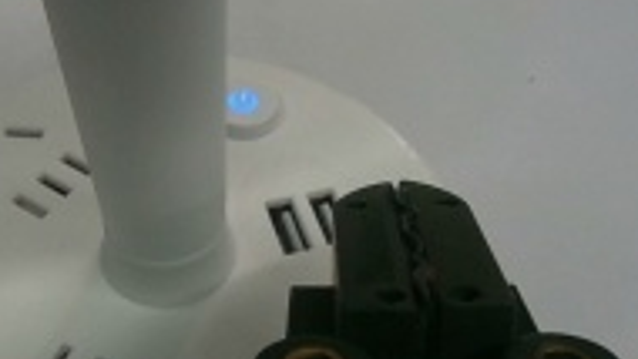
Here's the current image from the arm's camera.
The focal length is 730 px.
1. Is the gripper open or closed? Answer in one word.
Closed
2. Looking at this photo, is the small button at (246,109) or the upright stem at (119,35) farther from where the picture was taken?
the small button
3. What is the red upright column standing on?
The column is white, on a white round base.
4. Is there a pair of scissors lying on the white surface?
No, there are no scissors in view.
5. The spot at pixel (196,236) is it farther from camera than the spot at pixel (565,293)? Yes or no?
no
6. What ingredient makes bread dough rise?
Yeast
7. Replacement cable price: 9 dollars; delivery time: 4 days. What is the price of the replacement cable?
9 dollars
8. Is the spot at pixel (236,330) less than 300 mm out from the lens? Yes or no?
yes
